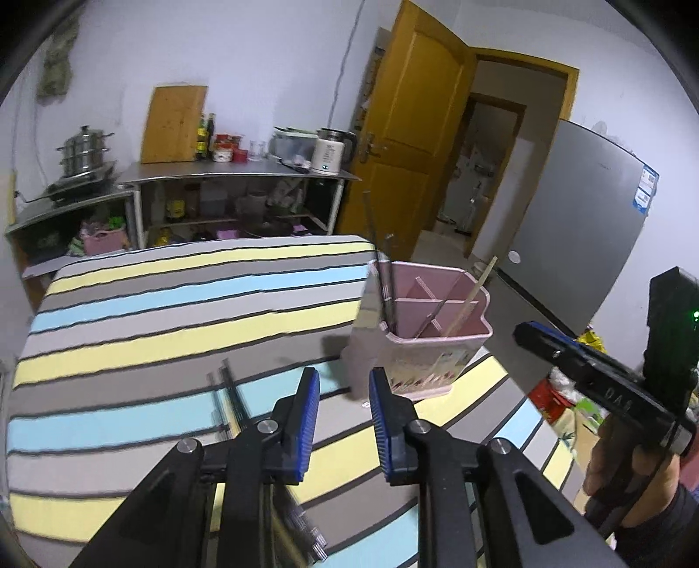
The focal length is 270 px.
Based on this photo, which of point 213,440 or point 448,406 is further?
point 448,406

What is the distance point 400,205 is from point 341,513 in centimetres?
183.7

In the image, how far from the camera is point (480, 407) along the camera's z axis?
1.068 ft

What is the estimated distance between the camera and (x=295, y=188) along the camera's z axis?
1.416 metres

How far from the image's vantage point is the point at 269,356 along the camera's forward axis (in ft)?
1.050

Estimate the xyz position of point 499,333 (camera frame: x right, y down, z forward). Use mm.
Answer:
(701, 130, 1086)

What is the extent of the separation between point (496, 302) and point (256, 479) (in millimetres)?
1240

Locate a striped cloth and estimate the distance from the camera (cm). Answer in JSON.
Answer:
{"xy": [131, 306], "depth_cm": 31.1}

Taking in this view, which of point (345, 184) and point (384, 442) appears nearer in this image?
point (384, 442)

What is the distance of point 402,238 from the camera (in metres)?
1.996

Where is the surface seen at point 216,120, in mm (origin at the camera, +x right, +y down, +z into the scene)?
(-706, -1003, 1072)

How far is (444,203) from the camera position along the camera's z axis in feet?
10.838

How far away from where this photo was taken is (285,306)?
0.401 metres

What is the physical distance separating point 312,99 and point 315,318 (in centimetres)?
154.8

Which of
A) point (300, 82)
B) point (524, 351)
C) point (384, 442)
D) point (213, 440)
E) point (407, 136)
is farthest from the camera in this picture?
point (407, 136)

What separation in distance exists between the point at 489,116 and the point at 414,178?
2057 millimetres

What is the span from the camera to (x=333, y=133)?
1.103 metres

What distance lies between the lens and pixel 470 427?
296 millimetres
